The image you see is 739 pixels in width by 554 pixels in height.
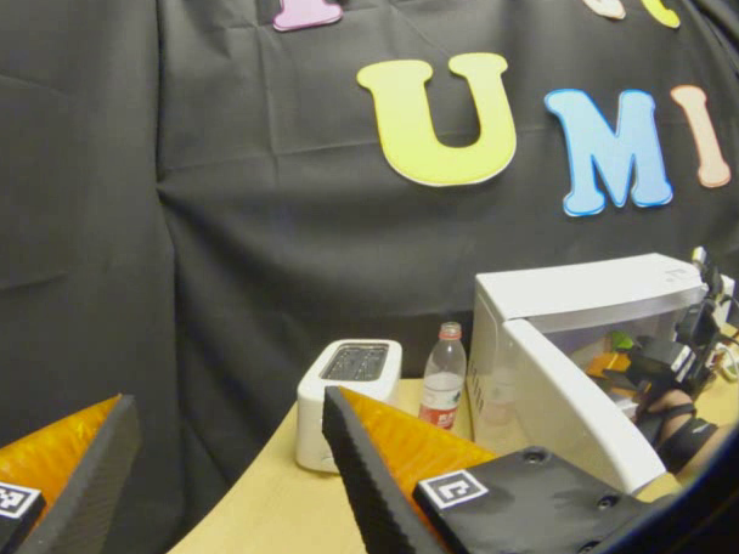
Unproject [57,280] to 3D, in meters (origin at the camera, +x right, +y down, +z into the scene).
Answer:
(-0.513, 0.024, 0.499)

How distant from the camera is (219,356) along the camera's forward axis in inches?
34.76

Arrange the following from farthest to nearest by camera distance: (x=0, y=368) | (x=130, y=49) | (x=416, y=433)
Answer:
(x=130, y=49), (x=0, y=368), (x=416, y=433)

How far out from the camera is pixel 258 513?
0.435 m

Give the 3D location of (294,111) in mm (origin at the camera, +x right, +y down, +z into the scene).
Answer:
(-147, -418, 785)

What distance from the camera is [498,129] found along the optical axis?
774 mm

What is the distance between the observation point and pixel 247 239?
32.08 inches

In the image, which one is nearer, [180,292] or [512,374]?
[512,374]

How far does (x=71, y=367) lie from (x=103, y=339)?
0.098 m

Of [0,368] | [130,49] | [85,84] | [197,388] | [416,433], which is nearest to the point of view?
[416,433]

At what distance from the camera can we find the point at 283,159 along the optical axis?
0.789m

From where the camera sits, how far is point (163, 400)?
754 millimetres

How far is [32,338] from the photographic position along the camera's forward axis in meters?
0.444

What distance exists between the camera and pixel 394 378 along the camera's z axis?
545 mm

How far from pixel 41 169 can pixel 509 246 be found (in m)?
0.934

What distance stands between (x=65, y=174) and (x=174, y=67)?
489mm

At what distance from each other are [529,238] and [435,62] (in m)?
0.485

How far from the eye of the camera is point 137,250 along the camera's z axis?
2.283 ft

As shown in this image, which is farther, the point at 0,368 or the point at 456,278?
the point at 456,278

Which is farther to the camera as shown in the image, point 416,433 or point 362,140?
point 362,140

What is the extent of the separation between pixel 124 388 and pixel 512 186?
0.933 m

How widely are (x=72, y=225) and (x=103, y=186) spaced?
0.126 metres

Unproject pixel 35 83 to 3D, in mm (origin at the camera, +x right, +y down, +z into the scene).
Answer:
(-564, -391, 413)
